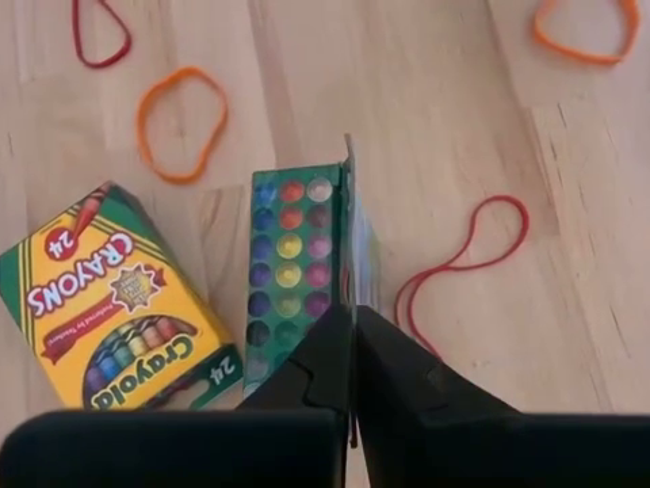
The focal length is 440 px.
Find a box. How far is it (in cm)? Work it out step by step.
Location: (123, 332)
Endpoints: (48, 222), (166, 399)
Span in the image = √((166 − 48)² + (399 − 222)²) = 213 px
Physical span ≈ 10.0 cm
Distance from the camera = focal length × physical span ÷ span in the image = 440 × 10.0 ÷ 213 = 20.7 cm
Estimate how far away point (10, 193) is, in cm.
24.0
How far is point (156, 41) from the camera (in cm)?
25.6
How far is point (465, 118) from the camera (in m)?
0.24
